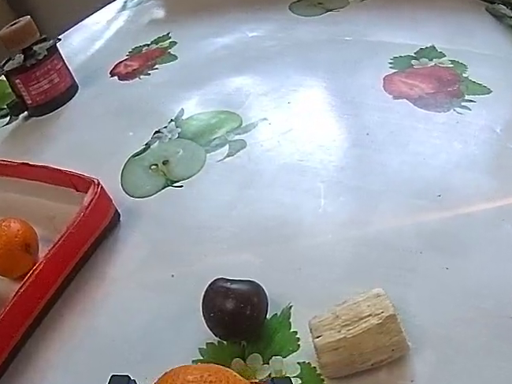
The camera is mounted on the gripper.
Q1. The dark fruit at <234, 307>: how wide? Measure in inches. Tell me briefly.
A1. I'd estimate 1.1 inches.

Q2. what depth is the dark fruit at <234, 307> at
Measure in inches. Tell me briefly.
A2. Roughly 7.7 inches from the viewpoint.

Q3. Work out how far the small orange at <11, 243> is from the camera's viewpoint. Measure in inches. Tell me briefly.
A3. Maybe 10.4 inches.

